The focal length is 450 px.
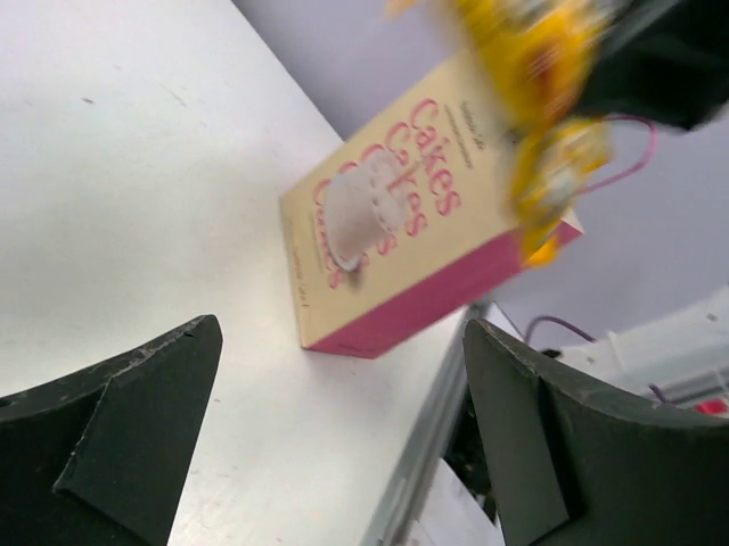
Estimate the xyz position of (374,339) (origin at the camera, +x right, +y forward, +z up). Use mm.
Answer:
(19, 478, -66)

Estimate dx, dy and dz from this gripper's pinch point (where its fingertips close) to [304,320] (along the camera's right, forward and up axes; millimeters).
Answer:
(-48, 321, -28)

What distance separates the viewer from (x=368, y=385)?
0.506 m

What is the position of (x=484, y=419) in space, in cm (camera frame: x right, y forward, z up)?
(3.6, 12.5, -4.0)

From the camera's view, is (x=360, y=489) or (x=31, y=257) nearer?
(x=31, y=257)

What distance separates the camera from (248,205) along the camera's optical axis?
516mm

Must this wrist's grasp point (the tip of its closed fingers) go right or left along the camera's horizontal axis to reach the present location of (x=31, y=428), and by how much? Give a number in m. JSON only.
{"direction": "left", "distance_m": 0.043}

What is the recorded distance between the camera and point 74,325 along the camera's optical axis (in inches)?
12.64

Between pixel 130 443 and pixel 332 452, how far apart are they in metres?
0.357

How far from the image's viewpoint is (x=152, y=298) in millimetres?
374

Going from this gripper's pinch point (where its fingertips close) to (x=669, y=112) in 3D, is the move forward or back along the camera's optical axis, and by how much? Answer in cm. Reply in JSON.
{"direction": "forward", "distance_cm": 2.7}

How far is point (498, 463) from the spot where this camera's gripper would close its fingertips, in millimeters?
63

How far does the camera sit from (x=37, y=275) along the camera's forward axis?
32.0cm

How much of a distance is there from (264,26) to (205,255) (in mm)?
552

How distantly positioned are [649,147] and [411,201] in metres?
0.457

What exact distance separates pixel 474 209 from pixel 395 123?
0.515 ft

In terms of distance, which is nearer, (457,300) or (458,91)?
(458,91)

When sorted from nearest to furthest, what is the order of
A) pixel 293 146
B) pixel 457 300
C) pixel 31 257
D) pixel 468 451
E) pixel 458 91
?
pixel 31 257 < pixel 458 91 < pixel 457 300 < pixel 468 451 < pixel 293 146

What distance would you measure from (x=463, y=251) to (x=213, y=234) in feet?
0.831

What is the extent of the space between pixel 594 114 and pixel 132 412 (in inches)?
6.77

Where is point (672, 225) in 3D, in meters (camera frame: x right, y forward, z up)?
(0.477, 0.666, 0.078)

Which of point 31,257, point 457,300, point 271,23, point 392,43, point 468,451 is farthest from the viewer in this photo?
point 271,23

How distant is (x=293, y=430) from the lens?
16.01 inches

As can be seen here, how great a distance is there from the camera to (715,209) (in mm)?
635

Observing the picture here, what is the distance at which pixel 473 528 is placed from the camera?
509 mm

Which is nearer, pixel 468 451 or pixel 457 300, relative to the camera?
pixel 457 300

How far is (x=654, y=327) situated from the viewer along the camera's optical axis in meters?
0.467
